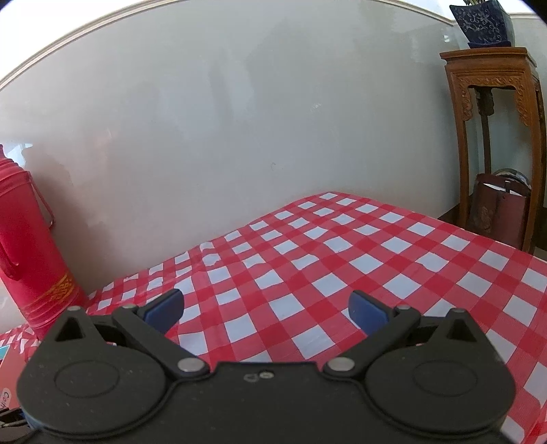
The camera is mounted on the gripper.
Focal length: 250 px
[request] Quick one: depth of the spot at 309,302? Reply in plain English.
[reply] About 10.9 inches from the camera.
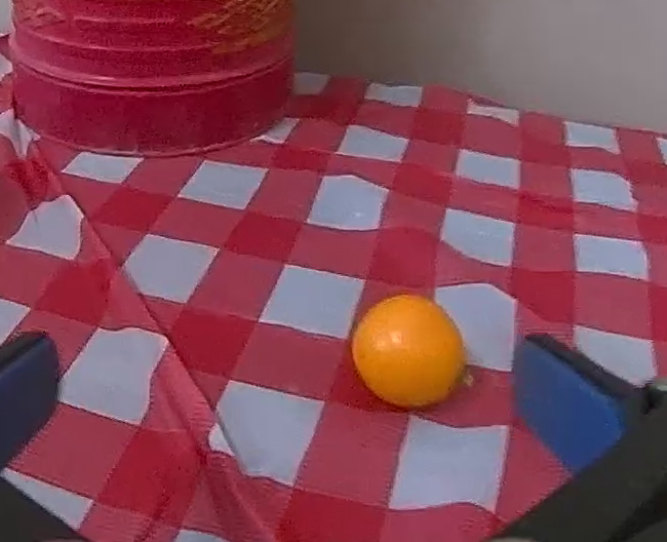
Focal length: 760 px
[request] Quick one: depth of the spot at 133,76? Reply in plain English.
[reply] About 13.1 inches from the camera.
